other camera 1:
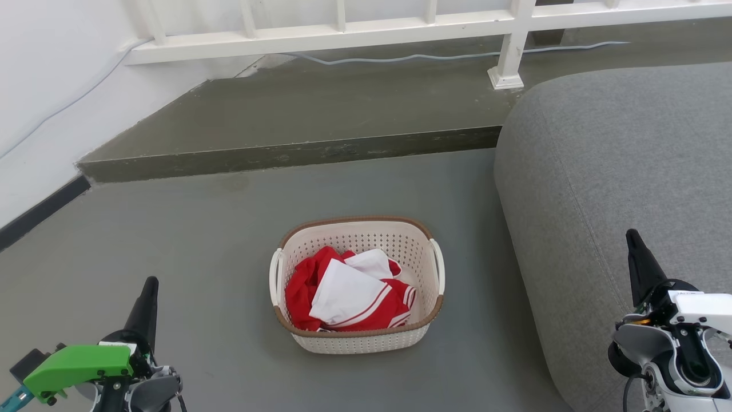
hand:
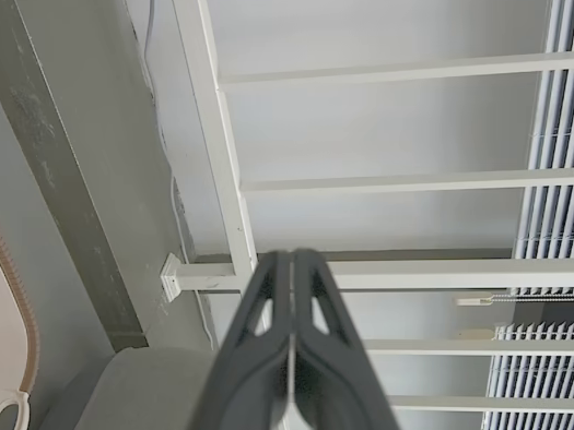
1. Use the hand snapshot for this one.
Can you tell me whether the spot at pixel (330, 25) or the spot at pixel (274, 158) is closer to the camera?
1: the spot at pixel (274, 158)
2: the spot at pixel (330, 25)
2
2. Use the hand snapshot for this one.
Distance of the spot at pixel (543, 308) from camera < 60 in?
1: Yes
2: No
1
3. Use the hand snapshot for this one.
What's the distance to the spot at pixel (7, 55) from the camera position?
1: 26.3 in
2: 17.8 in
1
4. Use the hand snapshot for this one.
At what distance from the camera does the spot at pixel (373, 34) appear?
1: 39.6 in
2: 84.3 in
1
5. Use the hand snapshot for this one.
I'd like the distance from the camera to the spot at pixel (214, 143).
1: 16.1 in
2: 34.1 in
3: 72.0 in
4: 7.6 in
2
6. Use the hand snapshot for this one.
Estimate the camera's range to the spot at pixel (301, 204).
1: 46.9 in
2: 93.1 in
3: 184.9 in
1
